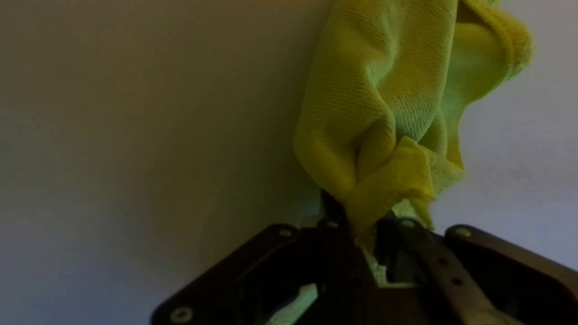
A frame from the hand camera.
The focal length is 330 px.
the spot at pixel (76,120) distance from viewpoint:
14.0 cm
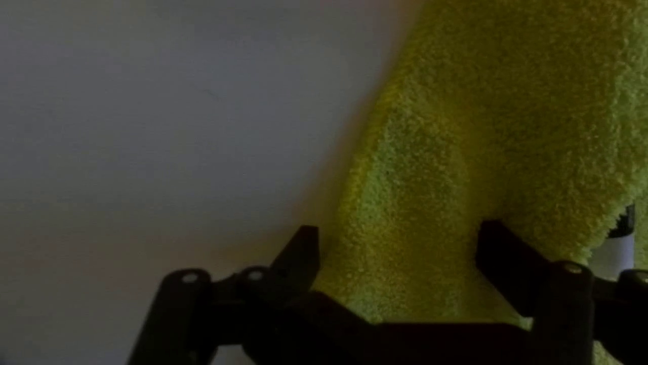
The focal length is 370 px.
the spot at pixel (360,80) distance from viewpoint:
13.6 cm
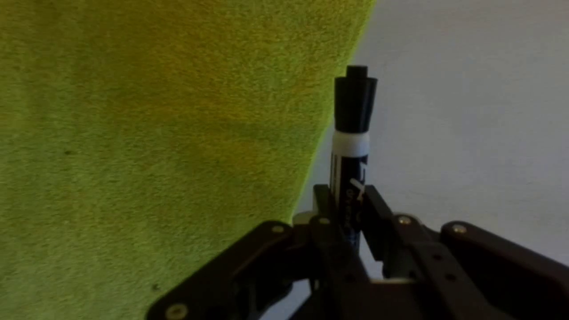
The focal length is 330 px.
the spot at pixel (405,212) distance from viewpoint:
23.4 cm
